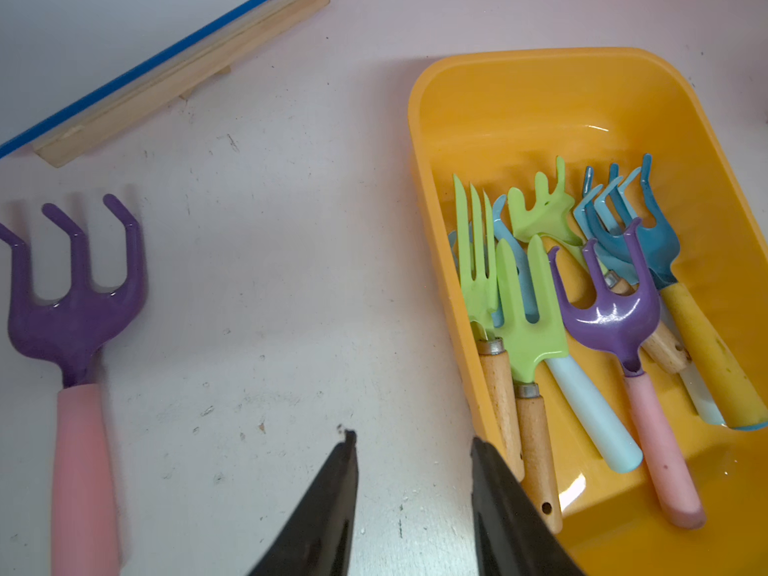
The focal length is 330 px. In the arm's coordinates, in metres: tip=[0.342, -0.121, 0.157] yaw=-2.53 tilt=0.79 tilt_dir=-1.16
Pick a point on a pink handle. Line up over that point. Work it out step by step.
Pink handle: pixel (84, 540)
Where the gripper would land: (370, 417)
Error right in the picture ≈ -0.147 m
Error up in the picture ≈ -0.051 m
Picture right, in the arm's axes = (cos(yaw), sin(yaw)) = (cos(-2.53), sin(-2.53)) = (-0.819, -0.574)
Picture up, in the arm's axes = (-sin(yaw), cos(yaw)) = (0.574, -0.819)
Move = error right · picture right + error up · picture up = -0.147 · (-0.819, -0.574) + (-0.051) · (0.574, -0.819) = (0.091, 0.126) m
Goal = tip + move = (0.342, -0.121) + (0.091, 0.126) = (0.433, 0.005) m
Distance to move = √(0.091² + 0.126²) = 0.155 m
Lined up before moving (within 0.02 m)? 0.155 ≥ 0.02, so no
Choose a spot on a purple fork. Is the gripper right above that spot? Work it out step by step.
Purple fork: pixel (61, 333)
Where the gripper would land: (370, 417)
Error right in the picture ≈ -0.188 m
Error up in the picture ≈ 0.049 m
Picture right, in the arm's axes = (cos(yaw), sin(yaw)) = (cos(-2.53), sin(-2.53)) = (-0.819, -0.574)
Picture up, in the arm's axes = (-sin(yaw), cos(yaw)) = (0.574, -0.819)
Move = error right · picture right + error up · picture up = -0.188 · (-0.819, -0.574) + 0.049 · (0.574, -0.819) = (0.182, 0.068) m
Goal = tip + move = (0.342, -0.121) + (0.182, 0.068) = (0.524, -0.053) m
Distance to move = √(0.182² + 0.068²) = 0.194 m
Lined up (within 0.02 m)? 0.194 ≥ 0.02, so no
